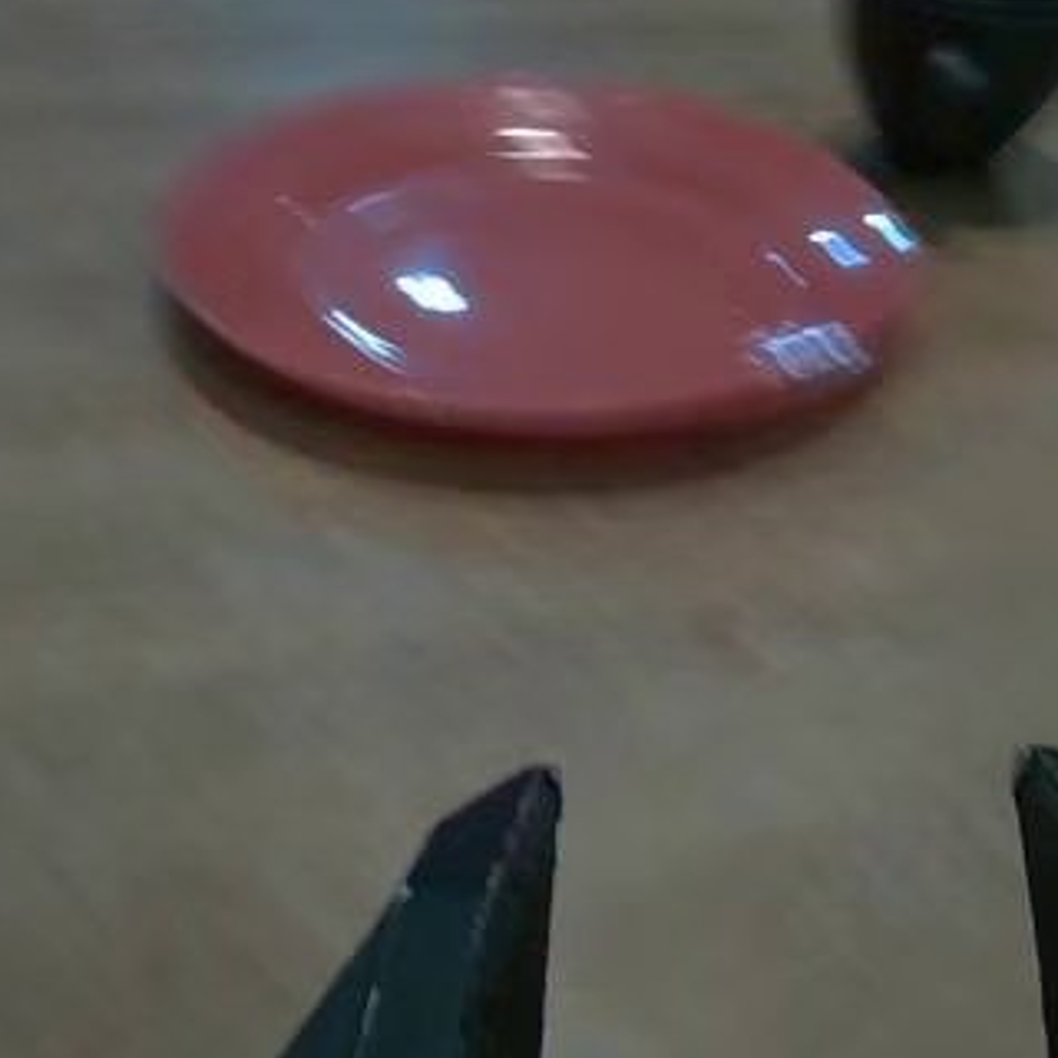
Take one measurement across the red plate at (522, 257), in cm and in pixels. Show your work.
Real size ≈ 20.6 cm
Endpoints: (165, 228), (910, 290)
Apparent size = √((910 − 165)² + (290 − 228)²) = 748 px
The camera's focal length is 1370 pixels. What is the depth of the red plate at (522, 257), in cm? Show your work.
Distance = focal length × real size ÷ apparent size = 1370 × 20.6 ÷ 748 = 37.7 cm
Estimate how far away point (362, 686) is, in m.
0.26
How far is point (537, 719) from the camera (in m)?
0.26
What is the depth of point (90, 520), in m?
0.29
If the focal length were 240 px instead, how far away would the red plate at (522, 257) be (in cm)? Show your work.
Distance = focal length × real size ÷ apparent size = 240 × 20.6 ÷ 748 = 6.6 cm
